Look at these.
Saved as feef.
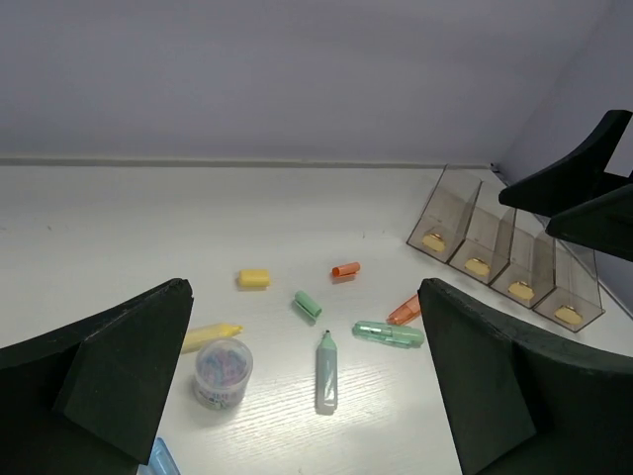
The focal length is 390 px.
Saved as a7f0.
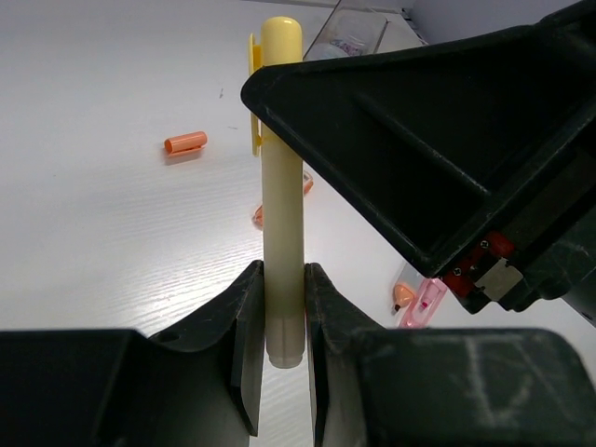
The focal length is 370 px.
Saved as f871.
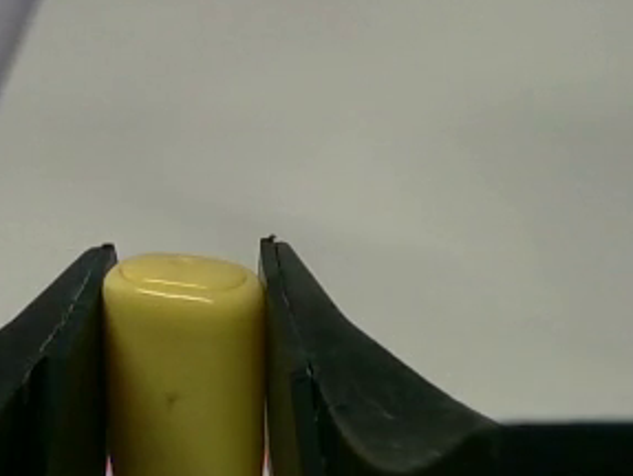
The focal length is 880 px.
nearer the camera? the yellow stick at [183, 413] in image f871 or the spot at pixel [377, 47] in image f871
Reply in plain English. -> That would be the yellow stick at [183, 413] in image f871.
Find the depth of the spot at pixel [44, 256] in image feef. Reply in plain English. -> Somewhere near 47.9 centimeters.
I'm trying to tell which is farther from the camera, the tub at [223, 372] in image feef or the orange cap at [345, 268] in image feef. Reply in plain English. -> The orange cap is farther.
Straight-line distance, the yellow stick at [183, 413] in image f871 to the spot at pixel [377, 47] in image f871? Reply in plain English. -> Around 35.1 centimeters, point to point.
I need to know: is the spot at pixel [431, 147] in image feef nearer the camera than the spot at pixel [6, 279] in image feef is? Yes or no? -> No
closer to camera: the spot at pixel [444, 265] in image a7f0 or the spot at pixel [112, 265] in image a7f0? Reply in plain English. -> It looks like the spot at pixel [444, 265] in image a7f0 is nearer.
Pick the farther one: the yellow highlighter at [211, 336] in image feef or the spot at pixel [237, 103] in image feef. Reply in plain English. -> Farther: the spot at pixel [237, 103] in image feef
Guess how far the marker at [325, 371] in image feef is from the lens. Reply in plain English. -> That's 46.3 centimeters.
